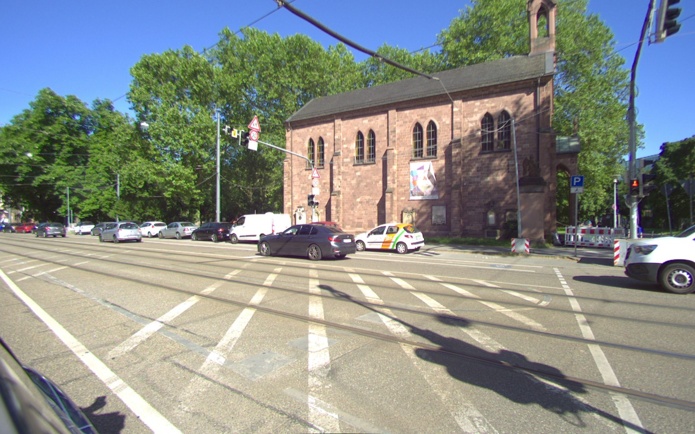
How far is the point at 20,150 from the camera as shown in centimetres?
4854

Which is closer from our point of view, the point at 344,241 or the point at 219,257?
the point at 344,241

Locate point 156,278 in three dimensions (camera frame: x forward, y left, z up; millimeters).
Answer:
(9982, 5143, -1677)

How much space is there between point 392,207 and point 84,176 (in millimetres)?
54211

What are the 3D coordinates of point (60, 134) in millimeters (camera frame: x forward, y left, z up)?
(49546, 38630, 10888)

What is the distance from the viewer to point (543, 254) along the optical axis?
15876 millimetres

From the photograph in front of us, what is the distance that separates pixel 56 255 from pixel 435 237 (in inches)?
828

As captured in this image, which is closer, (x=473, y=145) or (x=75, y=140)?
(x=473, y=145)

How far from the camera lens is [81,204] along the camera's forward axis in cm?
5262

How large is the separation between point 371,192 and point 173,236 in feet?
55.8

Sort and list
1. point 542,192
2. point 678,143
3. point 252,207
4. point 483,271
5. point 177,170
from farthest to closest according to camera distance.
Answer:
point 252,207
point 678,143
point 177,170
point 542,192
point 483,271

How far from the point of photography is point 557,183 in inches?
813

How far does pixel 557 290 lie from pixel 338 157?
21282 mm

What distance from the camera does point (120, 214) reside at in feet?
159

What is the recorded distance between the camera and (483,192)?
22676 millimetres

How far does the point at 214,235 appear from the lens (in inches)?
1061

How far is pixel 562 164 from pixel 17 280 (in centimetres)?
2639

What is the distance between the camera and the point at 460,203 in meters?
22.9

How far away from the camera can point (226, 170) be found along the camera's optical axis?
48727 millimetres

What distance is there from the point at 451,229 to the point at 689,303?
1705cm

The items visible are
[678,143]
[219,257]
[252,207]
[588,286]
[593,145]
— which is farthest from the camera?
[252,207]

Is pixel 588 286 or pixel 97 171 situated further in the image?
pixel 97 171

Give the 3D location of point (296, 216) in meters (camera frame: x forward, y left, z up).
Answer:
(29.89, 3.77, -0.02)
